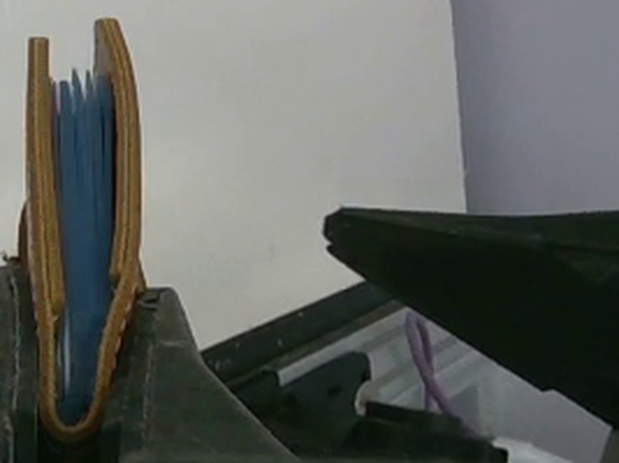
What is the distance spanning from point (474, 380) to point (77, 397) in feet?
2.386

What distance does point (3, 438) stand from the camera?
0.079 metres

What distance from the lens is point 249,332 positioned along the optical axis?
0.562 m

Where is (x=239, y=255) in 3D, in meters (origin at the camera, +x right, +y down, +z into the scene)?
(-0.043, 0.015, 0.552)

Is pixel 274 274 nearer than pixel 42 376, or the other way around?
pixel 42 376

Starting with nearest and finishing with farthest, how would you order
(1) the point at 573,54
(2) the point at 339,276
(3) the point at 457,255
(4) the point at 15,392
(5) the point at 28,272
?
(4) the point at 15,392 < (5) the point at 28,272 < (3) the point at 457,255 < (2) the point at 339,276 < (1) the point at 573,54

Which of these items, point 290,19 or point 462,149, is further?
point 462,149

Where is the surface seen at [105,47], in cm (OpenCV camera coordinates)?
(-3.2, -2.9, 13.9)

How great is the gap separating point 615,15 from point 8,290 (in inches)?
26.21

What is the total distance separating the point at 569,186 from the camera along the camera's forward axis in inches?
29.84

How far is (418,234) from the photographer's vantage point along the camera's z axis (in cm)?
19.6

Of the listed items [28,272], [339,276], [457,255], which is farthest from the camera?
[339,276]

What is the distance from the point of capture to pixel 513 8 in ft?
2.456

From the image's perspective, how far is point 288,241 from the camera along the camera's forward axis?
1.937 ft

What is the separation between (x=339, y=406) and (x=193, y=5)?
0.926 ft

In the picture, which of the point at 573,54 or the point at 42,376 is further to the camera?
the point at 573,54

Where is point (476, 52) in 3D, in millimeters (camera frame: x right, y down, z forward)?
(134, -148, 773)

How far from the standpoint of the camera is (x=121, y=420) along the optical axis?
0.281 ft

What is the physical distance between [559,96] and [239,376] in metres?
0.357

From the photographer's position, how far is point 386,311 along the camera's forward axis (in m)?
0.686

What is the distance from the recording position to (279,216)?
1.904 ft

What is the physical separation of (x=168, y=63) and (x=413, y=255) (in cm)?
32.5

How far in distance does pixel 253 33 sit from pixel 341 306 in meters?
0.200
